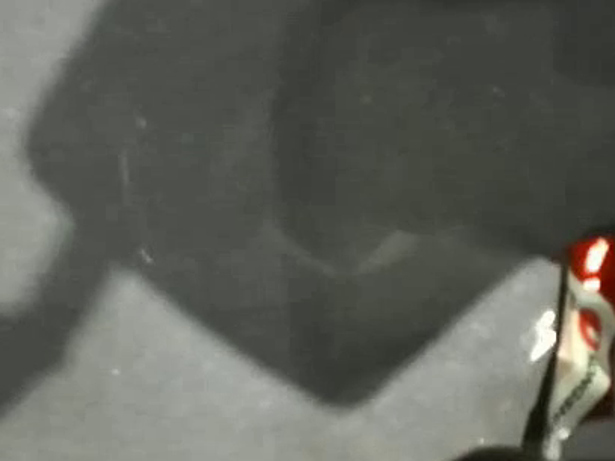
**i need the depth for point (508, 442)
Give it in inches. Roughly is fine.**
Maybe 8 inches.

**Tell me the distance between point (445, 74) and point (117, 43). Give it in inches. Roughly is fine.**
That's roughly 2 inches.

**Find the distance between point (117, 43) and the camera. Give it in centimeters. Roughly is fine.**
Somewhere near 19 centimeters.

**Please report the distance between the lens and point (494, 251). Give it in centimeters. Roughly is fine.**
Maybe 19 centimeters.

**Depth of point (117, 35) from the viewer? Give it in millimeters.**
It's 186 millimeters away.

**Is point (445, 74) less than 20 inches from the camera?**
Yes

